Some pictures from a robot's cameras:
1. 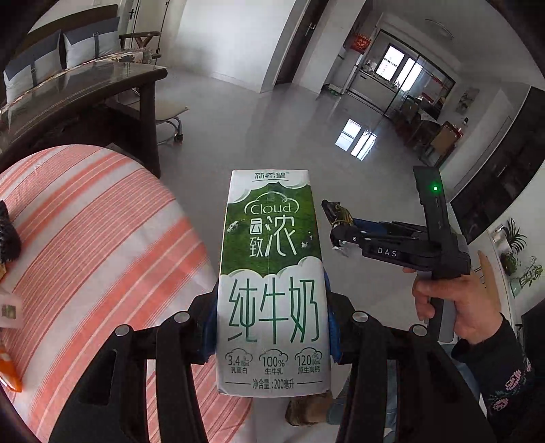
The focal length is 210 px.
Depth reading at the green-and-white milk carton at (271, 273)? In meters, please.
0.097
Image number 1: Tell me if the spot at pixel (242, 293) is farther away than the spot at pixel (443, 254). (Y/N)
N
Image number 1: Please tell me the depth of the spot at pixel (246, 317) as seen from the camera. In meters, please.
0.087
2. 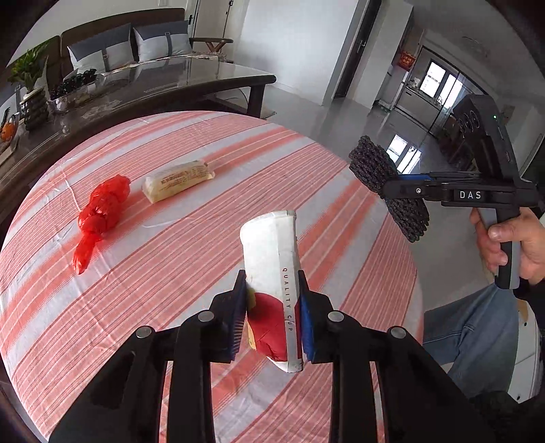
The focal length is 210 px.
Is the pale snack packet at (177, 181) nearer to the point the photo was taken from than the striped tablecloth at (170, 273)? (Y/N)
N
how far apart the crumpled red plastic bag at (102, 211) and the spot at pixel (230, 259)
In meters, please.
0.152
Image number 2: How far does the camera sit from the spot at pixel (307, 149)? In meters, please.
0.378
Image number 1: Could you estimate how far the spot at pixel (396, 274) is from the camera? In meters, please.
0.958
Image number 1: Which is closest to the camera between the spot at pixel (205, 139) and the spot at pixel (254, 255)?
spot at pixel (254, 255)
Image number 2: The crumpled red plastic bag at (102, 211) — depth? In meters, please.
0.169
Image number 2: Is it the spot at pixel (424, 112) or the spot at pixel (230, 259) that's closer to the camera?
spot at pixel (230, 259)
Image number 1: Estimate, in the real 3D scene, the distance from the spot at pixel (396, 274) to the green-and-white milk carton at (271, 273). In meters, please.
1.112
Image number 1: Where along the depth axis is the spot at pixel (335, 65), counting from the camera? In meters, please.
2.648
